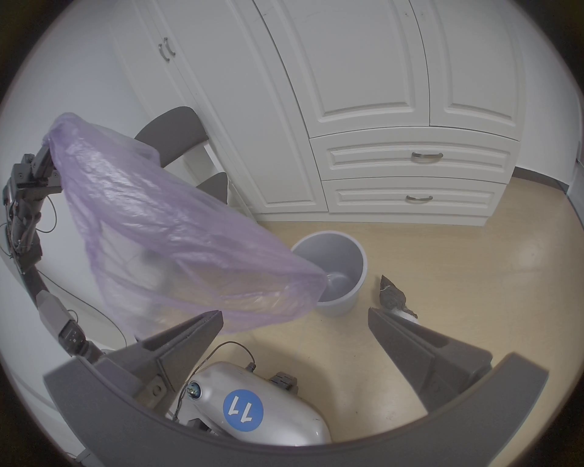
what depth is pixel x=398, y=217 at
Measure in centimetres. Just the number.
63.6
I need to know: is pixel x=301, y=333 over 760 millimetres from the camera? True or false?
False
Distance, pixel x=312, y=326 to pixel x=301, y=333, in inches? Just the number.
1.9
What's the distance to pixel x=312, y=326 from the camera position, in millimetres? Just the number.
523
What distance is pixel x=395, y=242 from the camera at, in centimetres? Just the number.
61.5
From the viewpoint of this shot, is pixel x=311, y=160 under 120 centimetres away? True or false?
True
